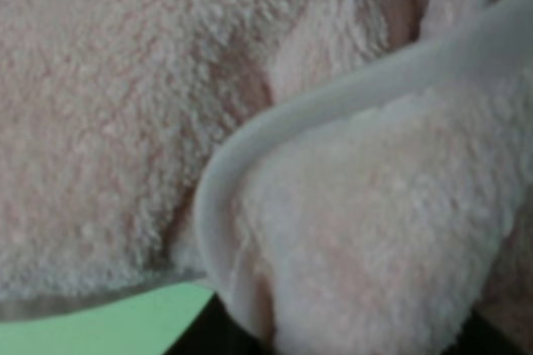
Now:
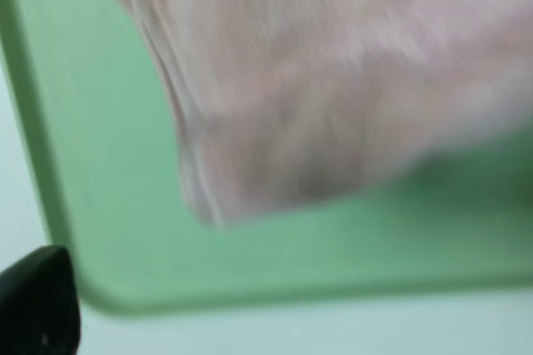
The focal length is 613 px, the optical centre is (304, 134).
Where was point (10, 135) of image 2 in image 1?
out of view
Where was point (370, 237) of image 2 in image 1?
out of view
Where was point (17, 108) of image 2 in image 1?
out of view
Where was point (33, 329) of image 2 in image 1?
on the gripper
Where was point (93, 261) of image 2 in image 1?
out of view
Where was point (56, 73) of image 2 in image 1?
out of view
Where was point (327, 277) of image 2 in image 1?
out of view
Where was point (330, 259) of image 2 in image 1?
out of view
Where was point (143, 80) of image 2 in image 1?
out of view
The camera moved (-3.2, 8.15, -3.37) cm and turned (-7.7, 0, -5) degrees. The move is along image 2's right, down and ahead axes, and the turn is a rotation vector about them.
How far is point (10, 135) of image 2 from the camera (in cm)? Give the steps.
Same point in image 1: out of view, so can't triangulate
Depth by eye ~ 29.1 cm
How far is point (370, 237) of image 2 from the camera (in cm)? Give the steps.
Same point in image 1: out of view, so can't triangulate
Depth by eye ~ 29.0 cm
